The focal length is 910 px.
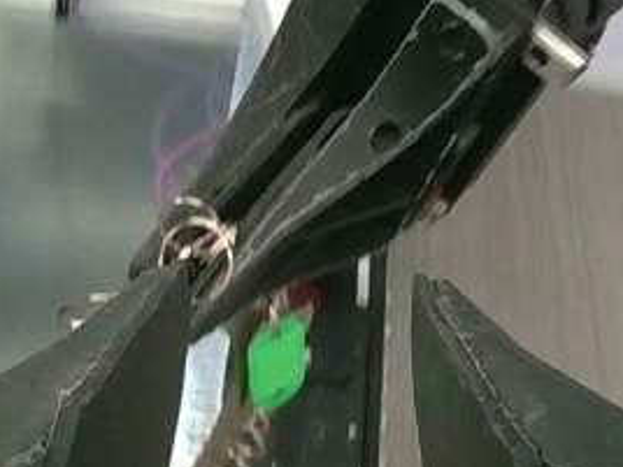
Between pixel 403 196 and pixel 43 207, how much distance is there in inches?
19.63

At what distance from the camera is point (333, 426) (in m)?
0.632

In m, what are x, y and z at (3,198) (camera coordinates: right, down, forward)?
(-0.242, -0.028, 0.713)

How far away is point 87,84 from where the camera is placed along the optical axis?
790 mm

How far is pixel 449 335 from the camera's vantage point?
11.2cm

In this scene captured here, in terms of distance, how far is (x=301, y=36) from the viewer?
0.793 feet

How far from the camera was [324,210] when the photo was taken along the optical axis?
25.4cm

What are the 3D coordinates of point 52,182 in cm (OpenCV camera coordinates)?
(-20.7, -4.1, 72.8)

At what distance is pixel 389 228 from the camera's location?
288 millimetres

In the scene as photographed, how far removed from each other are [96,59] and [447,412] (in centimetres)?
75.2

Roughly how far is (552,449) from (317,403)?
573 mm

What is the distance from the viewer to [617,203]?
0.768 m

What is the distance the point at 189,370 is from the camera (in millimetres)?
647

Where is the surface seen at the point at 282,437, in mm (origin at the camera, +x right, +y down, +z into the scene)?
(-20, 137, 624)

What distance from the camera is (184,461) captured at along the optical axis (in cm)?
61.0
